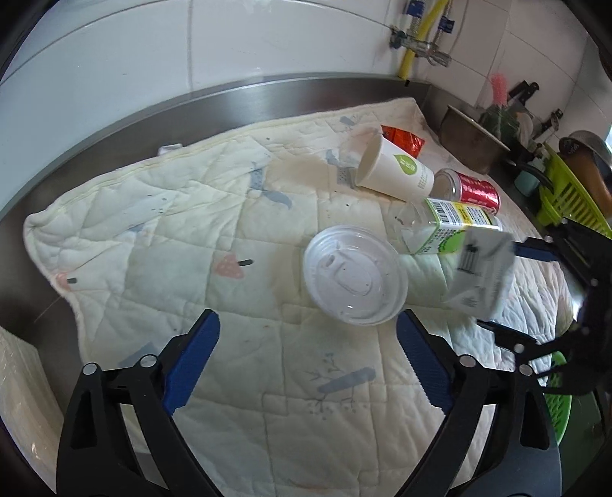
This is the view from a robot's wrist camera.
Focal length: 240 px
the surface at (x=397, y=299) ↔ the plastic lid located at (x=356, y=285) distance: 41 millimetres
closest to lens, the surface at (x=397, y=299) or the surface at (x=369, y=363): the surface at (x=369, y=363)
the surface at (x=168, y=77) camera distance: 144 millimetres
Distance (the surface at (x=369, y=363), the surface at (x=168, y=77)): 303 millimetres
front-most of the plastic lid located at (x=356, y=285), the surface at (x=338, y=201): the plastic lid located at (x=356, y=285)
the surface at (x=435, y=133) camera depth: 489 millimetres
